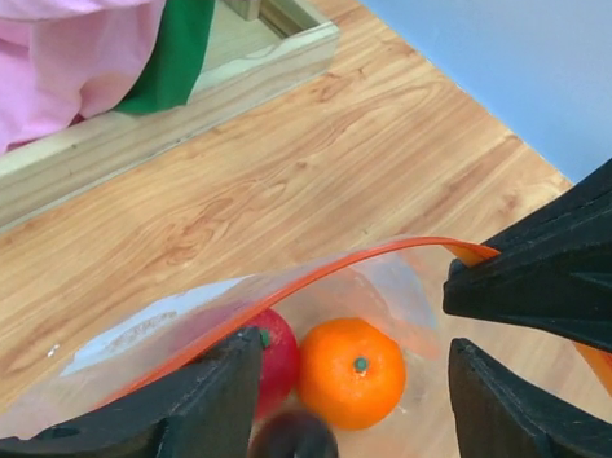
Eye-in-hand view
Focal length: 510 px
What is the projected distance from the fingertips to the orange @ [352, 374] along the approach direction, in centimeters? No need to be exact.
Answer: 8
